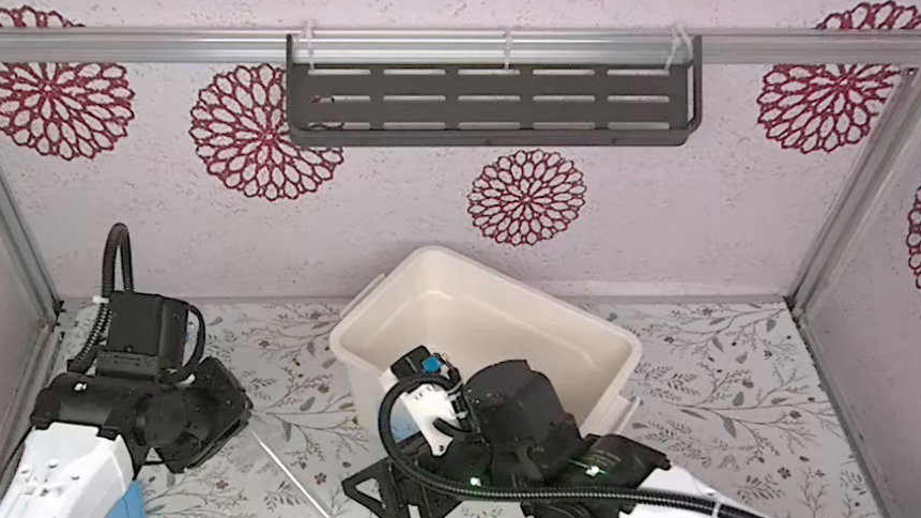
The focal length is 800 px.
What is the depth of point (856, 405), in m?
1.168
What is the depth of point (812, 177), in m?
1.118
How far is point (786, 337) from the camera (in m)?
1.205
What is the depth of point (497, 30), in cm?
95.1
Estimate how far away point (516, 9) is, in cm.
93.4
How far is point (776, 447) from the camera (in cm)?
107.2
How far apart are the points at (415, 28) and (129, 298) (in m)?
0.529
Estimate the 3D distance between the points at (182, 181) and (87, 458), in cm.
67.3
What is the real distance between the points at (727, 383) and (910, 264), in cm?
27.1
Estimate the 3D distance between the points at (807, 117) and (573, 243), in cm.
34.4
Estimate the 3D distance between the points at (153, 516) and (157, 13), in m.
0.606
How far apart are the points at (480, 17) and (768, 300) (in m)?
0.660
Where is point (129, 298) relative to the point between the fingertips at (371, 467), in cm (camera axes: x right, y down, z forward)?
-18.8, -15.1, -15.5
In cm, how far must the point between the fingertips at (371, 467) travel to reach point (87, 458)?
31.7
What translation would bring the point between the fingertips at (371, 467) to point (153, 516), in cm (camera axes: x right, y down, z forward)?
-28.1, 8.6, 21.8
